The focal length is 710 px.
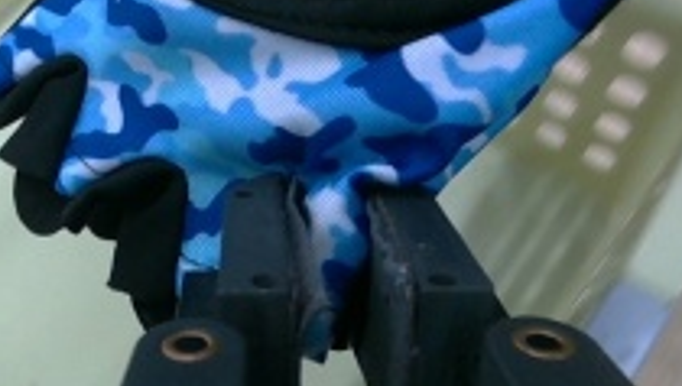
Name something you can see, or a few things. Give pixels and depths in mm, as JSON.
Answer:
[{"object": "fabric", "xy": [326, 264], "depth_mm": 93}]

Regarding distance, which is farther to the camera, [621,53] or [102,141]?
[621,53]

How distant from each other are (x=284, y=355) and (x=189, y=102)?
0.129 ft

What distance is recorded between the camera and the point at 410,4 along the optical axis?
8.6 cm

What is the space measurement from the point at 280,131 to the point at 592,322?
0.07m

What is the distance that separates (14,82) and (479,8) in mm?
71

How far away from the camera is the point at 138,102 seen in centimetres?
9.7

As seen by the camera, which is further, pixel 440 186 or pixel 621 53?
pixel 621 53

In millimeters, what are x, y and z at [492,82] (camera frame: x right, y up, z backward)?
(18, 13, -86)

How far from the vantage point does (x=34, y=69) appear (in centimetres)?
10.3

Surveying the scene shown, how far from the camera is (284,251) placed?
0.261ft

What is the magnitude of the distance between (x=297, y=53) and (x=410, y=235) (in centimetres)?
2.7

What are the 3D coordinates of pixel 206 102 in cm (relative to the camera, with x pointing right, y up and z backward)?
(-1.8, 1.2, -9.4)

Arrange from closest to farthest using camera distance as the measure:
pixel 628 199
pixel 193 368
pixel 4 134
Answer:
pixel 193 368
pixel 628 199
pixel 4 134

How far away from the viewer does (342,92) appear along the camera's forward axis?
8.9 centimetres

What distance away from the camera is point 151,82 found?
0.10m

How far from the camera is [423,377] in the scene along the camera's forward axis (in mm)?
76

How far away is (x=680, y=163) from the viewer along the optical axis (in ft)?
0.48
